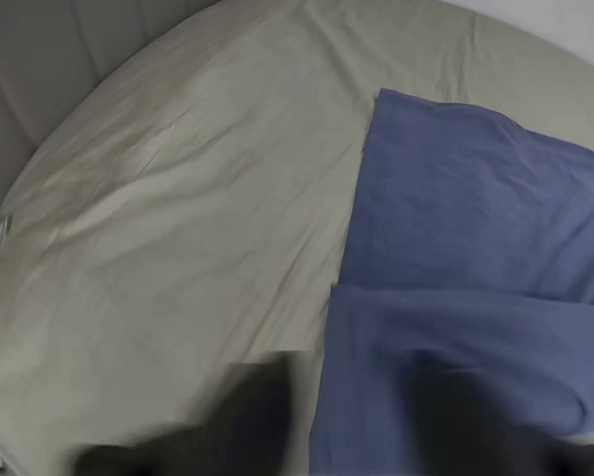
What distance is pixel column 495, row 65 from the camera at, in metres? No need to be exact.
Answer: 0.39 m
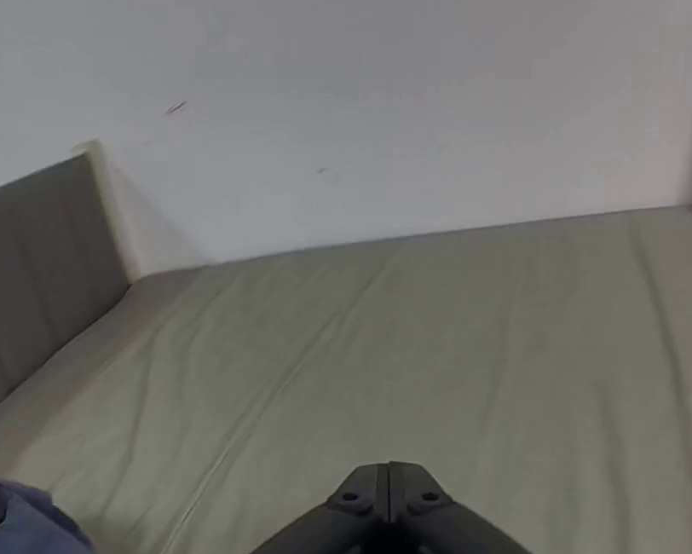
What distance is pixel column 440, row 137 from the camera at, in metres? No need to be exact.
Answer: 0.98 m
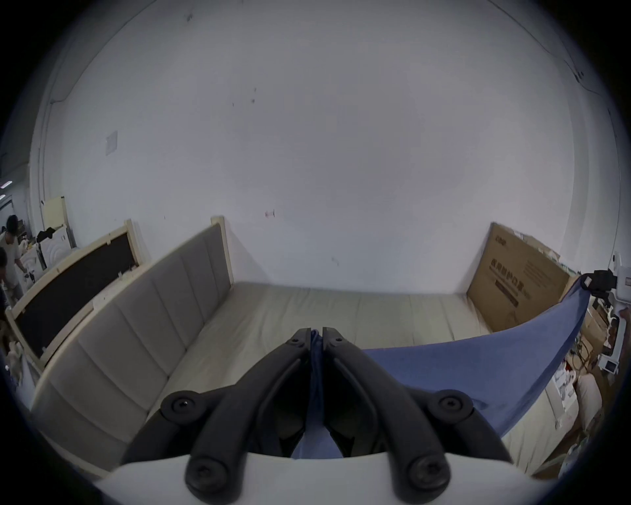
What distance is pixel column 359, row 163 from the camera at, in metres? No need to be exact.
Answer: 0.73 m
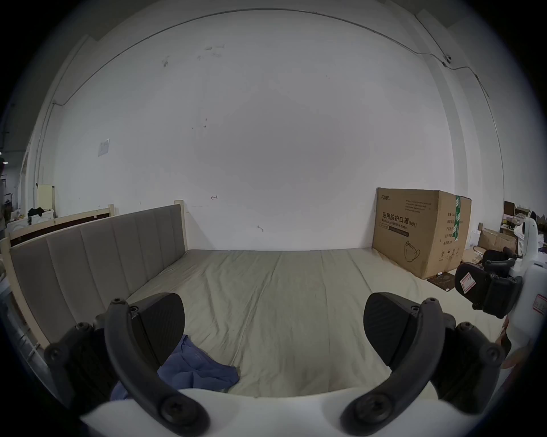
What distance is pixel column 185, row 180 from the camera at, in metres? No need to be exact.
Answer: 1.07 m
